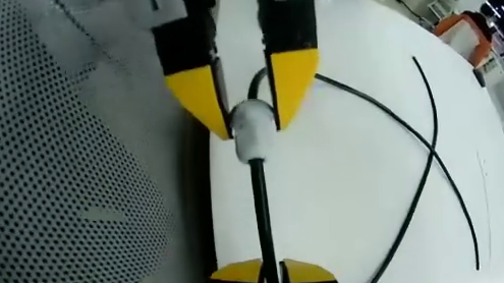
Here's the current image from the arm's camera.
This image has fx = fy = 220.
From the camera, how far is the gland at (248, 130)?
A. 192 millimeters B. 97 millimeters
B

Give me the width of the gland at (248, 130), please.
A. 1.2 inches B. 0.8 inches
B

